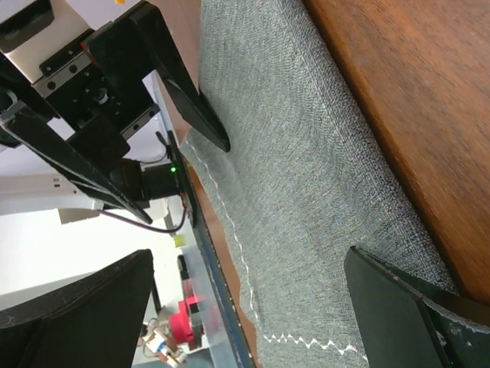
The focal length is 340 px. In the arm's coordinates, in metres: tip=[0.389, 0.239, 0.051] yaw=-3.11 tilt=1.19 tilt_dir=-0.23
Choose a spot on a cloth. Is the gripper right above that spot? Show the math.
Cloth: at (304, 187)
Spot straight below the gripper: (328, 233)
Error right in the image: about -0.025 m
Error up in the image: about 0.011 m
Image right, in the arm's axes = (cos(yaw), sin(yaw)) = (cos(-3.11), sin(-3.11)) = (-1.000, -0.032)
Image up, in the arm's axes = (-sin(yaw), cos(yaw)) = (0.032, -1.000)
Move = error right * image right + error up * image up = -0.025 * (-1.000, -0.032) + 0.011 * (0.032, -1.000) = (0.025, -0.010) m
Target = tip + move = (0.389, 0.239) + (0.025, -0.010) = (0.414, 0.229) m
Distance to move = sqrt(0.025^2 + (-0.010)^2) = 0.027 m
Lined up (within 0.02 m)? 0.027 >= 0.02, so no
